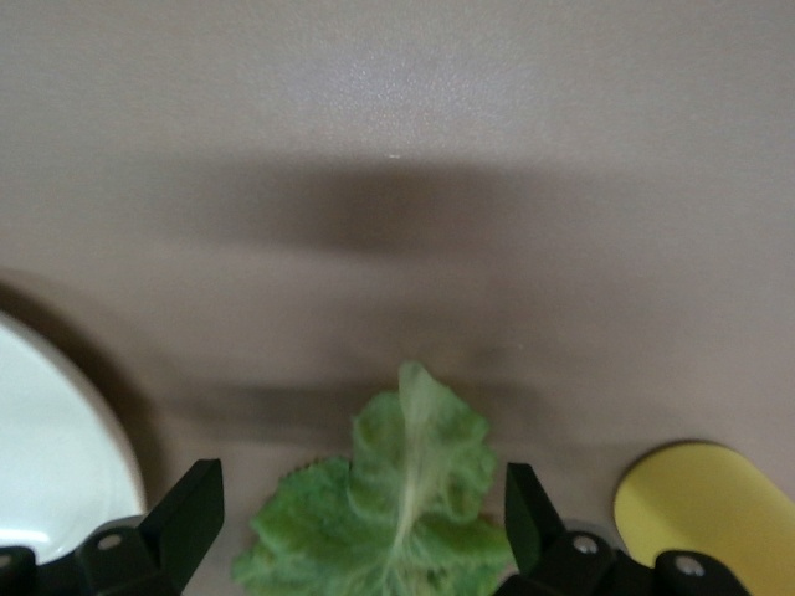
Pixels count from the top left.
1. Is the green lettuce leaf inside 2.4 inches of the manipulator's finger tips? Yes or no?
Yes.
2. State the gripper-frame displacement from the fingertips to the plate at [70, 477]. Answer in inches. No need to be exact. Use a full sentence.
That's 5 inches to the left, 1 inch down and 2 inches forward.
